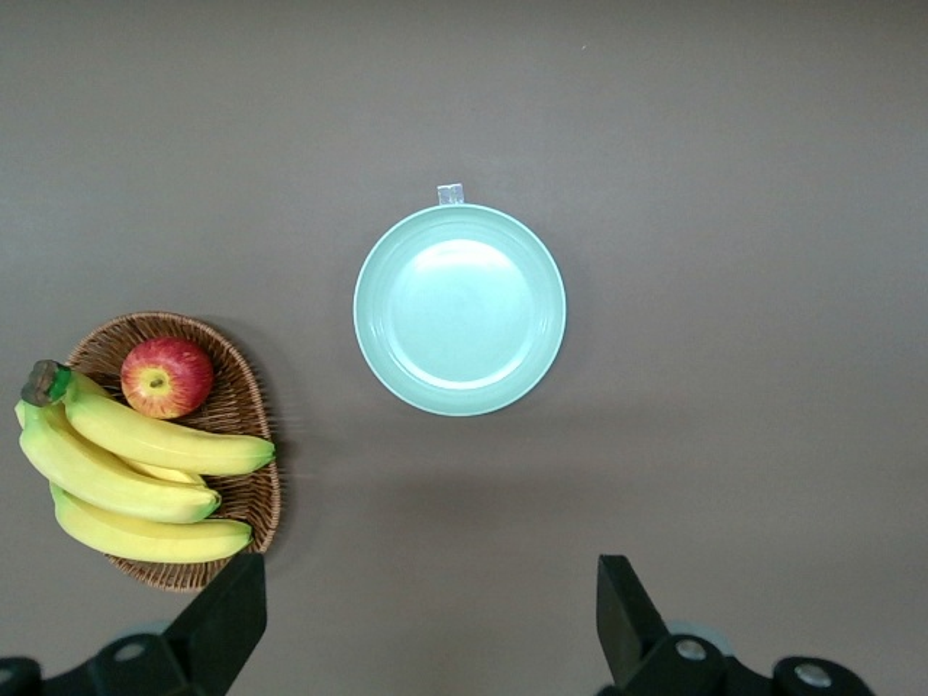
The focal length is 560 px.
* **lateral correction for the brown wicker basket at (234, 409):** left
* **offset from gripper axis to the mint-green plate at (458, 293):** right 0.0 cm, then up 8.7 cm
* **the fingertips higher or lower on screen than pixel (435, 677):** higher
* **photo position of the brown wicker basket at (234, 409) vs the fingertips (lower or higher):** higher
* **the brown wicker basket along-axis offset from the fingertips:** 38.6 cm
